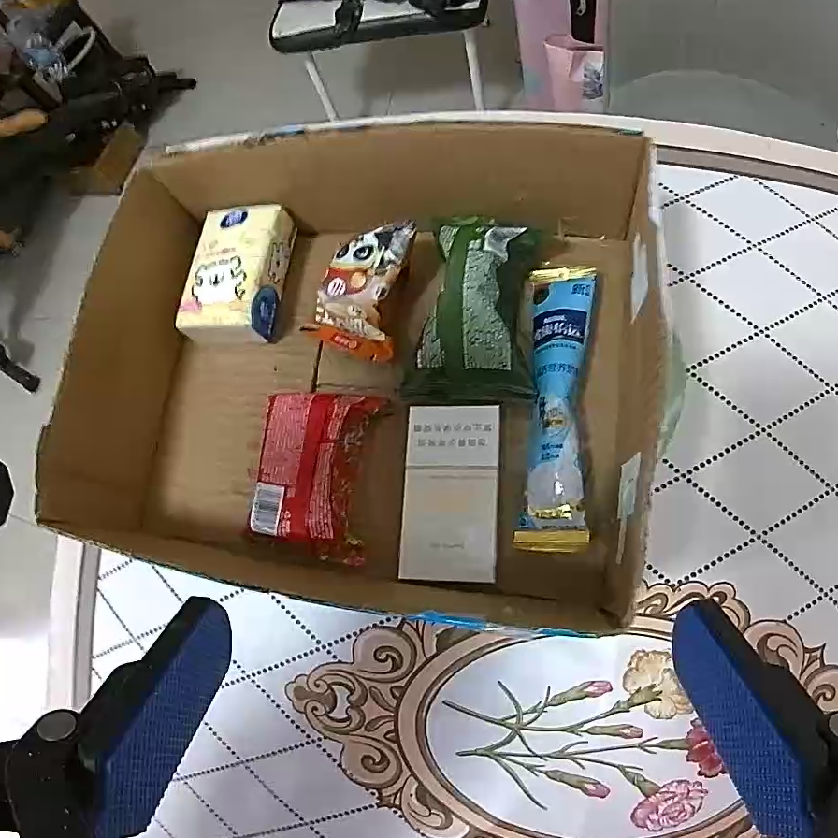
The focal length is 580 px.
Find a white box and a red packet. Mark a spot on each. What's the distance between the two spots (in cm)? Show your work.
White box: pixel (452, 494), depth: about 33.8 cm
Red packet: pixel (314, 475), depth: about 33.9 cm
Gap across the image: about 8.3 cm
Depth gap = 33.9 - 33.8 = 0.1 cm
Total distance = sqrt(gap across the image^2 + depth gap^2) = sqrt(8.3^2 + 0.1^2) = 8.3 cm
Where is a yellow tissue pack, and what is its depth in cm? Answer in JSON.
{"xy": [235, 274], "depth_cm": 36.2}
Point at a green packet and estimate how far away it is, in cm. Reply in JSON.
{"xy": [475, 310], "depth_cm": 32.6}
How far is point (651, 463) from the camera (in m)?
0.237
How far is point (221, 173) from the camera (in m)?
0.344
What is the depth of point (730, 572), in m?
0.322
